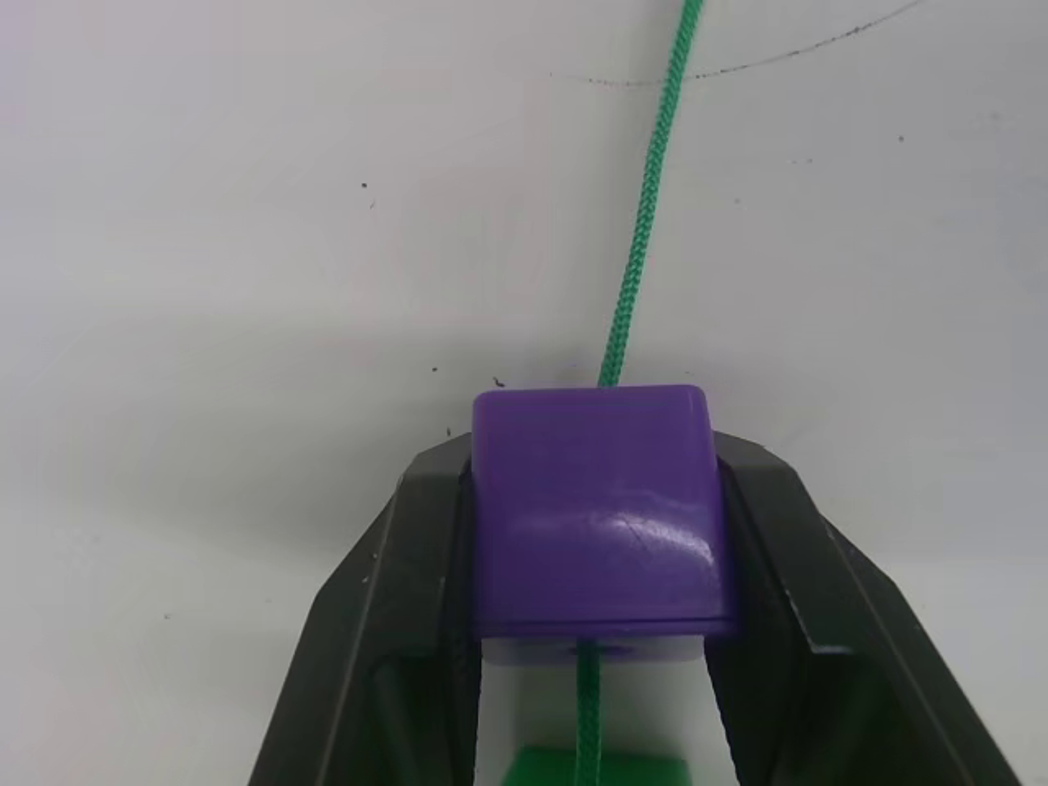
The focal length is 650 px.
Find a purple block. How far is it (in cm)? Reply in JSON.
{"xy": [598, 505], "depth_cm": 7.2}
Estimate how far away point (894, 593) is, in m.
0.062
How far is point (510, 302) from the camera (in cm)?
11.2
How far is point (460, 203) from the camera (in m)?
0.115
